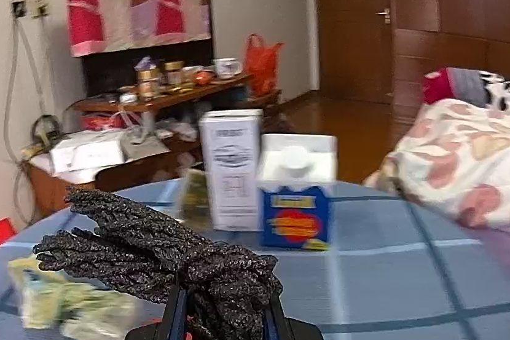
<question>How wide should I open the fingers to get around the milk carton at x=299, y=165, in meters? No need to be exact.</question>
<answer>Roughly 0.07 meters.</answer>
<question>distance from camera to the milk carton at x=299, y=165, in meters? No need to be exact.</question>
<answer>Roughly 0.35 meters from the viewpoint.</answer>
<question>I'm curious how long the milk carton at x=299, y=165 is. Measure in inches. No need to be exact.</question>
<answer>It's 5 inches long.</answer>
